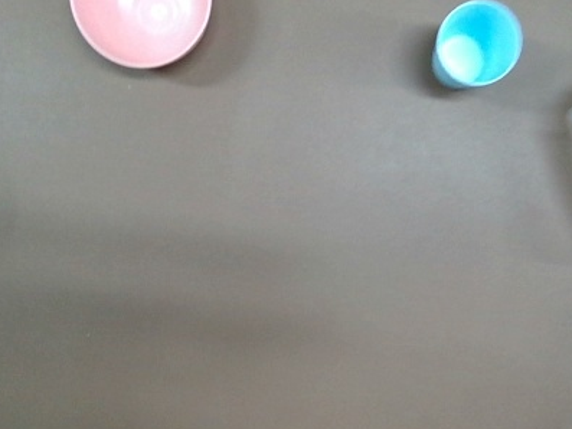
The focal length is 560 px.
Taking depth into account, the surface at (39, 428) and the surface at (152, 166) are 325 mm apart.
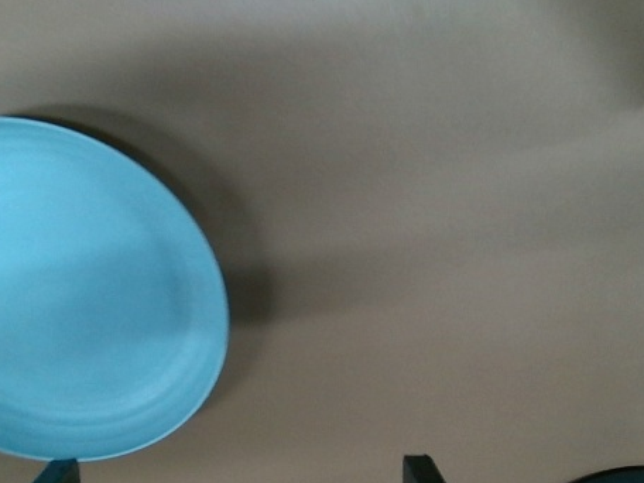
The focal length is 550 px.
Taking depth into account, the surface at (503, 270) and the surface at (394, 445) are 129 mm apart.
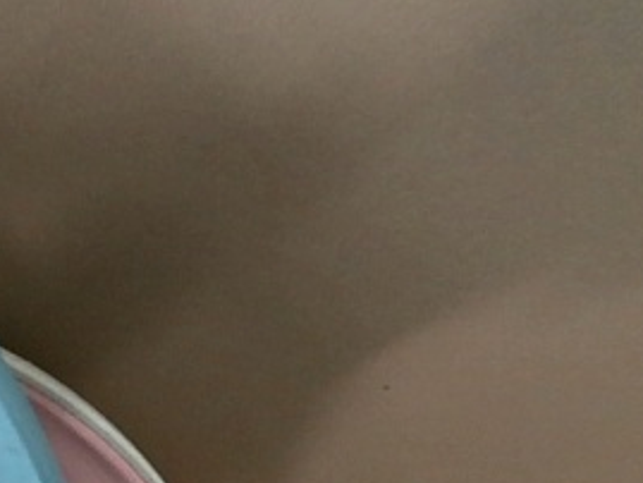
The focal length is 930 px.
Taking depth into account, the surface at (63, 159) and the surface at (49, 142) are 5 mm apart.
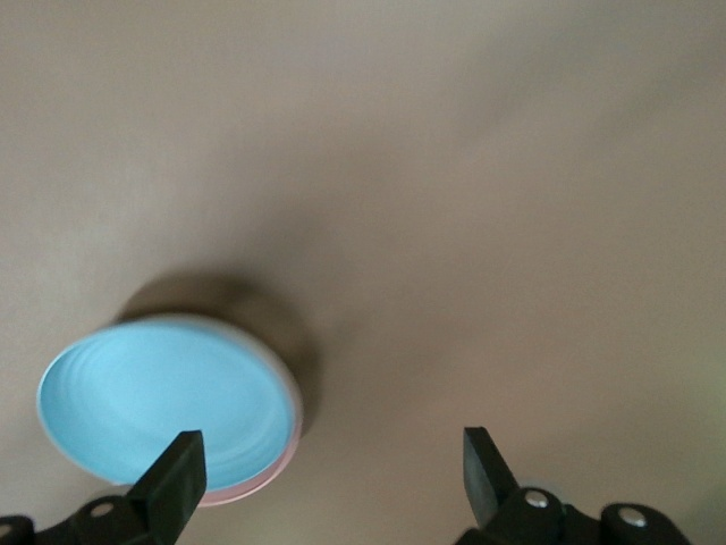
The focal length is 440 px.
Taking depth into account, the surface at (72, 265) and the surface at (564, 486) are 503 mm apart.
